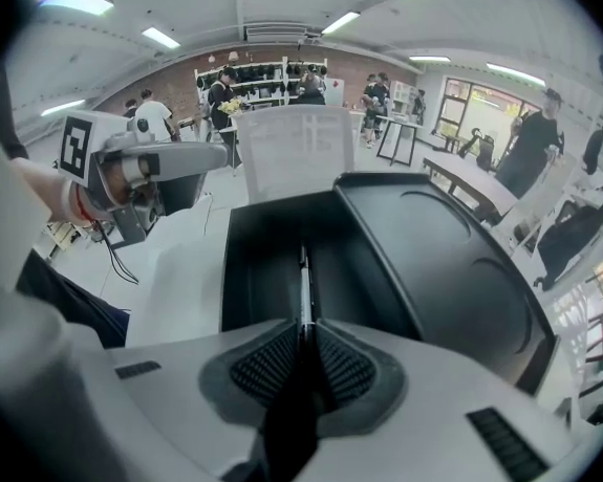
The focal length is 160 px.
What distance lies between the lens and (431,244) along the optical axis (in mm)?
105

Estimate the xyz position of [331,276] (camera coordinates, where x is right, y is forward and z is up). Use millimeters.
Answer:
(33, 165, -38)

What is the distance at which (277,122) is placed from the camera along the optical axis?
523 mm

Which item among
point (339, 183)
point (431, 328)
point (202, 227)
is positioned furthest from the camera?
point (202, 227)

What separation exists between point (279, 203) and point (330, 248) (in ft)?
0.264

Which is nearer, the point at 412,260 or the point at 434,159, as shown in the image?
the point at 412,260

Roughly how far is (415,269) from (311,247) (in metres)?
0.120

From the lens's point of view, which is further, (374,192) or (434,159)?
(434,159)

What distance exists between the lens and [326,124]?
0.549 m

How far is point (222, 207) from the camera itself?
5.336 feet

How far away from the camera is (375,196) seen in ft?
0.489

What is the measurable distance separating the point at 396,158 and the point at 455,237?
3.371 metres

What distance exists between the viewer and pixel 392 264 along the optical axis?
0.096 meters

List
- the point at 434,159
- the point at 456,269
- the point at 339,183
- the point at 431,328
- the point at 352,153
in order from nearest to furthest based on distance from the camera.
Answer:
the point at 431,328 → the point at 456,269 → the point at 339,183 → the point at 352,153 → the point at 434,159

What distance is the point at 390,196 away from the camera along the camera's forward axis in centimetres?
15.0

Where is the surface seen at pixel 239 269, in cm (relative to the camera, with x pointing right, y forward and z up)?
(-6.0, 14.7, -2.8)

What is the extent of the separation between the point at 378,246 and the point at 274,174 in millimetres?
593

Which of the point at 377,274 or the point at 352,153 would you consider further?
the point at 352,153

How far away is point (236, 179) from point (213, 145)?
7.339ft

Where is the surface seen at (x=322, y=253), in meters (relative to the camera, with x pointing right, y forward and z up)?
(0.025, 0.186, -0.014)

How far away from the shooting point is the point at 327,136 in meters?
0.572

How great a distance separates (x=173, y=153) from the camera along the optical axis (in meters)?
0.106
